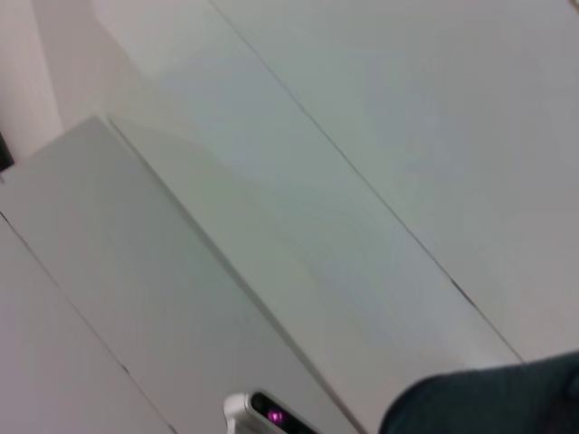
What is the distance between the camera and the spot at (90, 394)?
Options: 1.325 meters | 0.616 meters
1.325 meters
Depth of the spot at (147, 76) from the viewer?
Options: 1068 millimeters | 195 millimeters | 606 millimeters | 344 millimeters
1068 millimeters
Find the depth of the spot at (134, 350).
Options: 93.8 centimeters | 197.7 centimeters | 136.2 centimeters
136.2 centimeters
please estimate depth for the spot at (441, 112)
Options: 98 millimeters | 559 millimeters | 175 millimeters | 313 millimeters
559 millimeters
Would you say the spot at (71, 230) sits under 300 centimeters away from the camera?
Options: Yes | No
Yes
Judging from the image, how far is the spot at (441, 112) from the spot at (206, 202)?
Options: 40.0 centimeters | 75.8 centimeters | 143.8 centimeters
75.8 centimeters
